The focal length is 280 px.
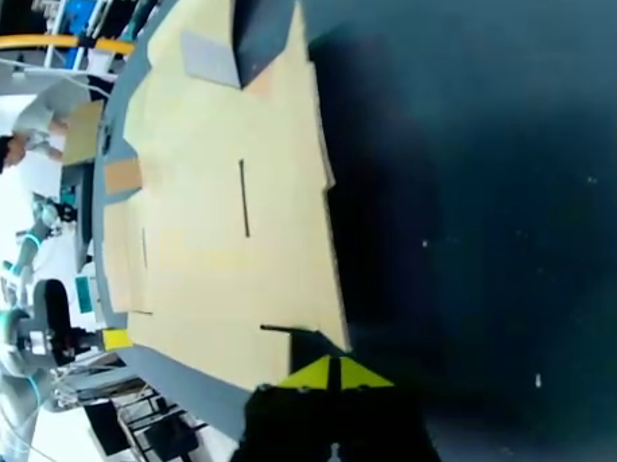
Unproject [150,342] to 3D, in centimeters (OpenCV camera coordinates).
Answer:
(-17.3, 11.6, 25.3)

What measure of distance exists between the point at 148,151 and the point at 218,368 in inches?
9.34

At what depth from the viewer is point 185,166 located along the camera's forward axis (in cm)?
20.3

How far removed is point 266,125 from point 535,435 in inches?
7.40

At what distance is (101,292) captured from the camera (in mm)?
559

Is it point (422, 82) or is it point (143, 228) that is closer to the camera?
point (422, 82)

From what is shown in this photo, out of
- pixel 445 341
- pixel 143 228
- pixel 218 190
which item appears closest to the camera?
pixel 445 341

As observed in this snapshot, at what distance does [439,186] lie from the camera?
8.7 cm

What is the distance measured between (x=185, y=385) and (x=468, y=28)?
0.336m

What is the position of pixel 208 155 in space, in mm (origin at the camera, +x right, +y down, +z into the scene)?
(-69, -52, 179)

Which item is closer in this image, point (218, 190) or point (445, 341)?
point (445, 341)

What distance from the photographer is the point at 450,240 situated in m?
0.085

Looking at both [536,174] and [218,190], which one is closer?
[536,174]

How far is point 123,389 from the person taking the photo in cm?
146.6

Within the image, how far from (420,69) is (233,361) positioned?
0.179 metres

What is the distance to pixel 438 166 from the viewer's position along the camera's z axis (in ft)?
0.285

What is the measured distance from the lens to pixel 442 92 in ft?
0.277

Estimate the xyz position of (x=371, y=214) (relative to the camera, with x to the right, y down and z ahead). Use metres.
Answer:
(0.023, -0.006, 0.104)

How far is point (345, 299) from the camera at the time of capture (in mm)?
112

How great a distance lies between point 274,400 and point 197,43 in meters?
0.175

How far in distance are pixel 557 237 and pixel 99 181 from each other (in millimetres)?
790

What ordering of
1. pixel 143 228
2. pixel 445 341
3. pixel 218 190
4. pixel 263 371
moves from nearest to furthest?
pixel 445 341, pixel 263 371, pixel 218 190, pixel 143 228

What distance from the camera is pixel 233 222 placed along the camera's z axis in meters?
0.158
